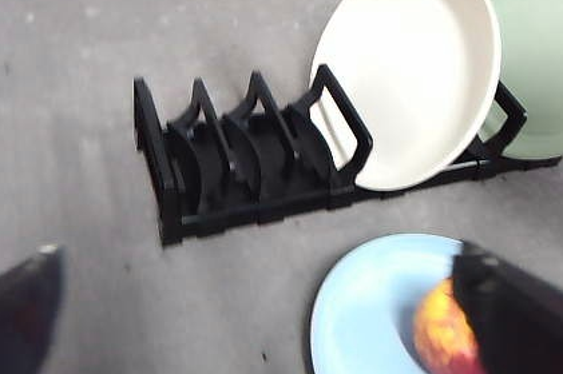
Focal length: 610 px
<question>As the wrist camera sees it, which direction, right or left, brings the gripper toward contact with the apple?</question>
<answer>Right</answer>
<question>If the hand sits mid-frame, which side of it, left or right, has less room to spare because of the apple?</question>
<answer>Right</answer>
